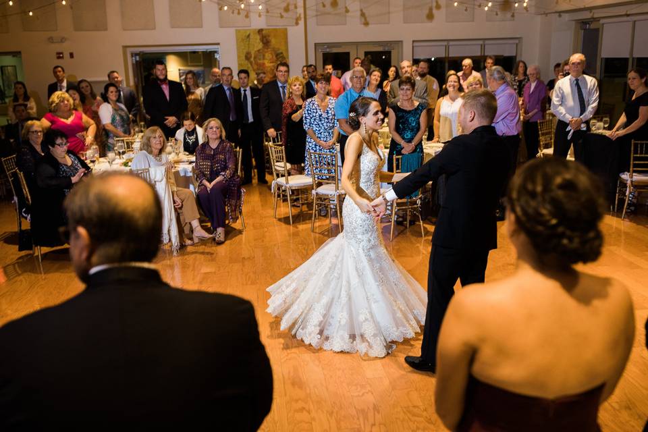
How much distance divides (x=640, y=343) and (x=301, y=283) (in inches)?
90.2

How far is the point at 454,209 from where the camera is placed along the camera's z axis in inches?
126

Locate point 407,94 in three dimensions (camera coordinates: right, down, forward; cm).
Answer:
(89, -129, 651)

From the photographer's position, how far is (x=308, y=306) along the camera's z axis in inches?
164

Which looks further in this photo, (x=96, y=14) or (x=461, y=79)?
(x=96, y=14)

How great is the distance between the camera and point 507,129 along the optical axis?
7.01 metres

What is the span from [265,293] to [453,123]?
11.9ft

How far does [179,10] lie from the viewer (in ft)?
40.5

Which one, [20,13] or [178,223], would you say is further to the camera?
[20,13]

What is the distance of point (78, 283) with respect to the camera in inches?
214

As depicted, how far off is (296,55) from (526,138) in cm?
516

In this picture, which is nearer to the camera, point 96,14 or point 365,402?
point 365,402

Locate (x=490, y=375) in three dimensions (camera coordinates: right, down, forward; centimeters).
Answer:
(41, 39, 150)

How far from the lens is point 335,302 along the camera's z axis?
405 centimetres

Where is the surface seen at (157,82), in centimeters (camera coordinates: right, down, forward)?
(-239, -192, 877)

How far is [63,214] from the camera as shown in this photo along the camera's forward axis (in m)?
5.98

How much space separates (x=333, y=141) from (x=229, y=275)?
2.51 metres

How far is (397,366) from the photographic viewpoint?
3.76m

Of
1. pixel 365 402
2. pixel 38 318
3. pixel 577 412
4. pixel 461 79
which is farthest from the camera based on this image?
pixel 461 79

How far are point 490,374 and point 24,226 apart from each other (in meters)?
7.32

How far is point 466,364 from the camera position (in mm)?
1512

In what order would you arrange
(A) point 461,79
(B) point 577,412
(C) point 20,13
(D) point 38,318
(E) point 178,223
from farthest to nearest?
(C) point 20,13, (A) point 461,79, (E) point 178,223, (B) point 577,412, (D) point 38,318

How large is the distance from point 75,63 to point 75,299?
40.5ft
